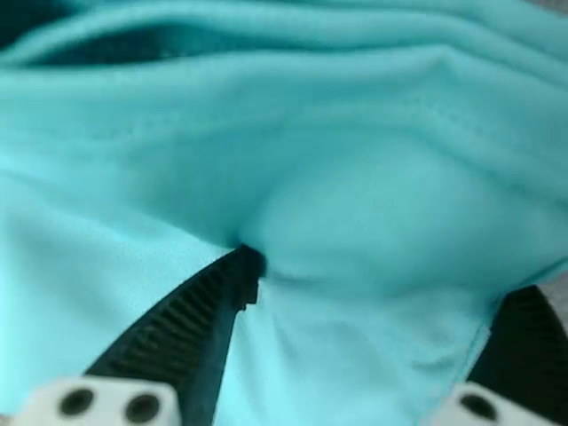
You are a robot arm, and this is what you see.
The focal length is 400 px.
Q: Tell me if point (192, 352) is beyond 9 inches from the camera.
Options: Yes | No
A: No
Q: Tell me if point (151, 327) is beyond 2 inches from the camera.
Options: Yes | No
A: Yes
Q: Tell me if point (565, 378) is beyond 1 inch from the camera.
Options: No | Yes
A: Yes
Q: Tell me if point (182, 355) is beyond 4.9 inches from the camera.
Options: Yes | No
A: No
